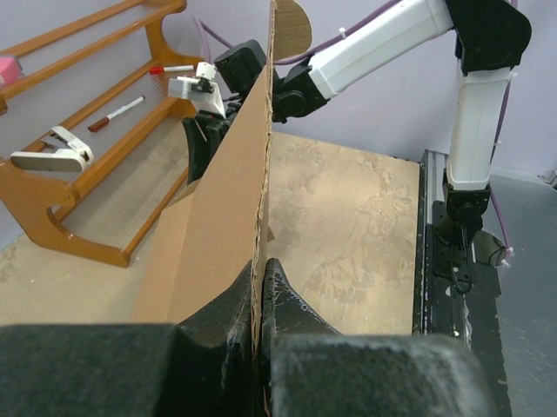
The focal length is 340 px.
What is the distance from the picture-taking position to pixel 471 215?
554 mm

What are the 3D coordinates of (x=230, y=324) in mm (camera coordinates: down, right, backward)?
(26, -12, -78)

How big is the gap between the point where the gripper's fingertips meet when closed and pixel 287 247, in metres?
0.482

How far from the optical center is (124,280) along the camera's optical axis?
1.836ft

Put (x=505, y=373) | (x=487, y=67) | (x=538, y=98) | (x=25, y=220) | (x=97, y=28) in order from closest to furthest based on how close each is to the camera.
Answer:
(x=487, y=67), (x=505, y=373), (x=25, y=220), (x=97, y=28), (x=538, y=98)

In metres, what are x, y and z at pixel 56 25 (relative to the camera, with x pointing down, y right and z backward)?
(-0.331, -0.403, -0.595)

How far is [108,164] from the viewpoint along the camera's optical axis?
53.0 centimetres

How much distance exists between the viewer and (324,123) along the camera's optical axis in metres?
0.896

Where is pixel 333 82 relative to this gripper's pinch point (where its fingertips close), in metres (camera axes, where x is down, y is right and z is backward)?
(-0.202, 0.078, -0.312)

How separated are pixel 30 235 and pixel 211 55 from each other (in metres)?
0.583

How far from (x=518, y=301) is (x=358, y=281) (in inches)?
10.51

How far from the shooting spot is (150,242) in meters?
0.616

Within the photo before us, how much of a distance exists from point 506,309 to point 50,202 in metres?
0.731

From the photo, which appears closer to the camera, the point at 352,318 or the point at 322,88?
the point at 322,88

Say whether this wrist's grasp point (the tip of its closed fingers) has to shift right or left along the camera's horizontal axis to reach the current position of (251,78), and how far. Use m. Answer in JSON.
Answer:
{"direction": "left", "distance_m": 0.038}

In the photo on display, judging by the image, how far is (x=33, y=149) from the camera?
20.73 inches

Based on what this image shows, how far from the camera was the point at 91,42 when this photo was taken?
556 mm

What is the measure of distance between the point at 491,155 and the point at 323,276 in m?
0.322

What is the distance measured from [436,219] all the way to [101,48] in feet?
2.218

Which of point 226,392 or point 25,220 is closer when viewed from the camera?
point 226,392

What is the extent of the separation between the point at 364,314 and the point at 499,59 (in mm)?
394

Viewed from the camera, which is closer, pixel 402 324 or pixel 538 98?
pixel 402 324

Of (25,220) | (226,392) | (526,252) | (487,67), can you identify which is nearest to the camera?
(226,392)

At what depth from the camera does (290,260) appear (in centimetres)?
60.7

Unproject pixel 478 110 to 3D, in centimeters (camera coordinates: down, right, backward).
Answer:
(-13.7, 26.5, -45.6)

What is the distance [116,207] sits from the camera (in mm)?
676

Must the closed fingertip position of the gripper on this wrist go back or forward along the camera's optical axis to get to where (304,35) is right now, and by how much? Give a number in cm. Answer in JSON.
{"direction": "forward", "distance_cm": 14.2}
